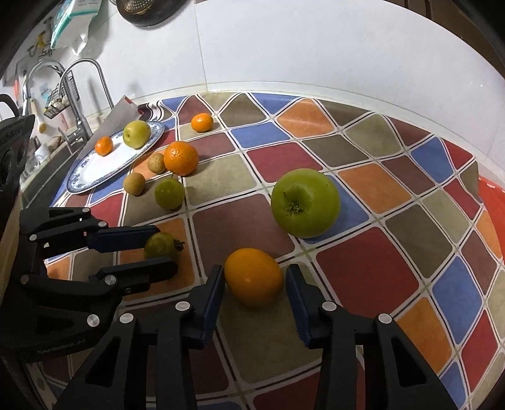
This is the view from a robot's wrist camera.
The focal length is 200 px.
Of the orange at (253, 275) and the blue-and-white plate, the camera is closer to the orange.
For the orange at (253, 275), the width is three centimetres.
In reality, the green apple at (305, 200) is five centimetres wide.
The scene depth at the green apple at (305, 200) is twelve centimetres.
A string stretched from the orange at (253, 275) to the green apple at (305, 200) would measure six centimetres.
